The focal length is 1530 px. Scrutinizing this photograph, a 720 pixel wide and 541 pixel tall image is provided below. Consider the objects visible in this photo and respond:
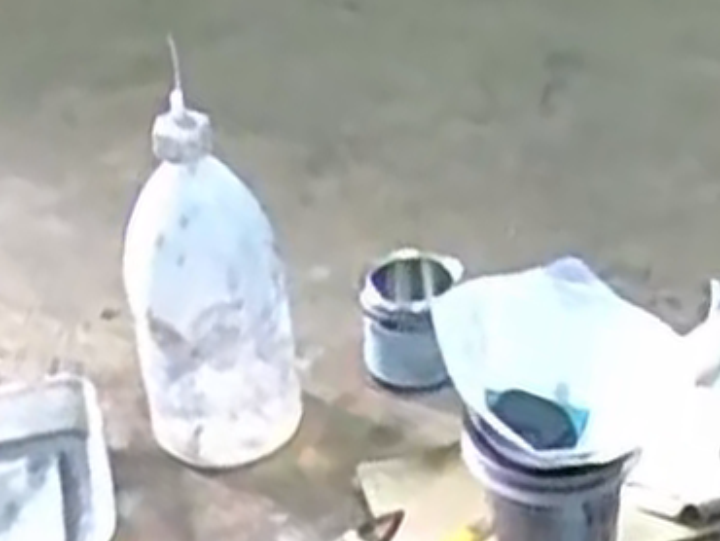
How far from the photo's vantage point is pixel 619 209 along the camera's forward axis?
1263 millimetres

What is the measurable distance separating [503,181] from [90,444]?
0.407 metres

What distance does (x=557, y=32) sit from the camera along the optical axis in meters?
1.415

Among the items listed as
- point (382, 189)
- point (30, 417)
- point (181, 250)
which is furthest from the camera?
point (382, 189)

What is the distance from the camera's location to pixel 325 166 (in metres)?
1.209

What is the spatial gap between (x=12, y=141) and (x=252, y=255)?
468 mm

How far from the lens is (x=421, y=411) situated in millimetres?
997

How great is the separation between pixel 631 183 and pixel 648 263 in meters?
0.178

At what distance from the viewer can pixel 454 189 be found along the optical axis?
119.4 centimetres

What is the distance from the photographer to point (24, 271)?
1197 millimetres

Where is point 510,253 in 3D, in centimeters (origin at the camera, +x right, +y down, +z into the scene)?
(11.7, -1.3, 119.5)

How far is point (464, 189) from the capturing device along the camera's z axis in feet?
3.927

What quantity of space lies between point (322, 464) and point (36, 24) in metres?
0.723

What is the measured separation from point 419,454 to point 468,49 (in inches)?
22.41

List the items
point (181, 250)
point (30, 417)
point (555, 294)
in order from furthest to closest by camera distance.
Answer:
point (30, 417) > point (181, 250) > point (555, 294)

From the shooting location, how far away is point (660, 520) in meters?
0.910

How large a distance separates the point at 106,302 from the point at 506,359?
0.431 metres

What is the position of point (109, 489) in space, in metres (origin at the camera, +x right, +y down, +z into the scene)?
(-0.151, 0.131, 0.946)

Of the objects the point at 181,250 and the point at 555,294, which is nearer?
the point at 555,294

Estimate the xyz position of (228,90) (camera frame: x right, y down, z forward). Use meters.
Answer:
(-0.120, -0.164, 1.398)

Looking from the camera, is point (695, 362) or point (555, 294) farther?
point (695, 362)

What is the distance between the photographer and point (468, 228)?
1203 millimetres

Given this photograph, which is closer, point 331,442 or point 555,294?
point 555,294
